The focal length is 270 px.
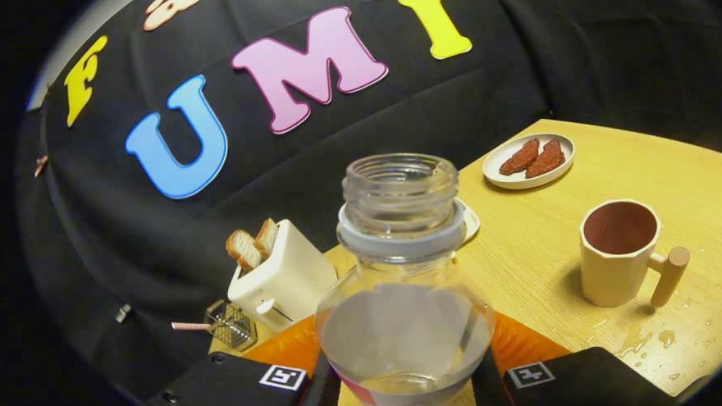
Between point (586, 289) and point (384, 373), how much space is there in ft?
0.833

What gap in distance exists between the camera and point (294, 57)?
2.020 ft

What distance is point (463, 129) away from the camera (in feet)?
2.484

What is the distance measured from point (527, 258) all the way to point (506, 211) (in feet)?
0.459

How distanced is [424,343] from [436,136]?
75.5 centimetres

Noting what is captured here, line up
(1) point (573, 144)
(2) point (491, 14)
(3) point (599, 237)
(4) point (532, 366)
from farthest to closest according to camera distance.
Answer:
(2) point (491, 14) → (1) point (573, 144) → (3) point (599, 237) → (4) point (532, 366)

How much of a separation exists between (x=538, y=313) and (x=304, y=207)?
636 mm

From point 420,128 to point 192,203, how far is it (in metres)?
0.717

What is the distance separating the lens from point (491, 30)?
67.8 cm

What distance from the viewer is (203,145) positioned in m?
0.642

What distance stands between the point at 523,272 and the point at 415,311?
0.294 meters

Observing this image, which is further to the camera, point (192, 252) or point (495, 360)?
point (192, 252)

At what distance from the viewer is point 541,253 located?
299 millimetres

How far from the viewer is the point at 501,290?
29.1 cm

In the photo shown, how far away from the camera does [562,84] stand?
2.303 feet

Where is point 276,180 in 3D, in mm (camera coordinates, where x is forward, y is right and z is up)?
(709, -232, 67)

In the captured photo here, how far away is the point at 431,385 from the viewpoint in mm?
72

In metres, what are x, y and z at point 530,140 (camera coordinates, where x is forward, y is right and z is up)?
(0.547, 0.410, 0.177)

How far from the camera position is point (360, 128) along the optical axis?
705 millimetres

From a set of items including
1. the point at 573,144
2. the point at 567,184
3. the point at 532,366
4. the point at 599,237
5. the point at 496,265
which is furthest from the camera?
the point at 573,144

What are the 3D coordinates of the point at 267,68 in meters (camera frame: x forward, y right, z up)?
(0.612, -0.270, 0.407)

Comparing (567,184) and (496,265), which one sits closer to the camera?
(496,265)

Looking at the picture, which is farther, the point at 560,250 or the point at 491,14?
the point at 491,14
